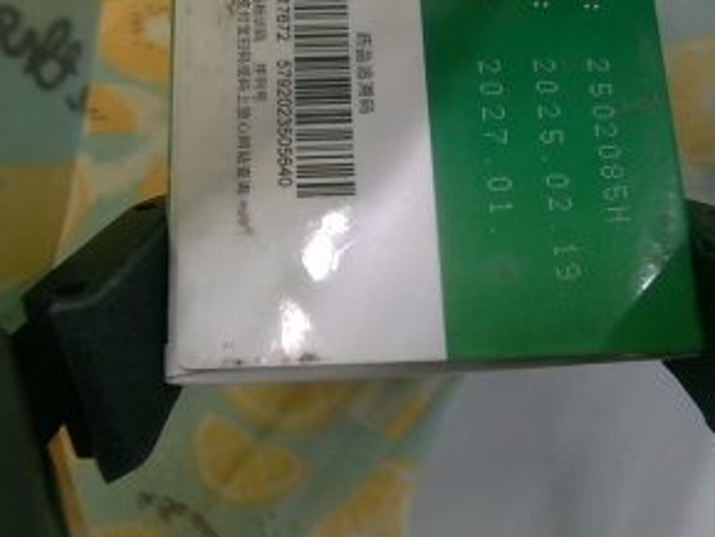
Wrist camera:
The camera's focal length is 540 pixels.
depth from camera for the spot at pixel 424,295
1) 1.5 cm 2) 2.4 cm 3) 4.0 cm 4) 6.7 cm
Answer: 4
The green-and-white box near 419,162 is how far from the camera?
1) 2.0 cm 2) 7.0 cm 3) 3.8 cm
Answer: 2
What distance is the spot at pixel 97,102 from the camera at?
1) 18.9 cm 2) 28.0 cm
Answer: 1
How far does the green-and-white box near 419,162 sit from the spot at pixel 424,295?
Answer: 1.7 cm.
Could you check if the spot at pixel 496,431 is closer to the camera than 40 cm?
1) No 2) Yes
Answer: 2
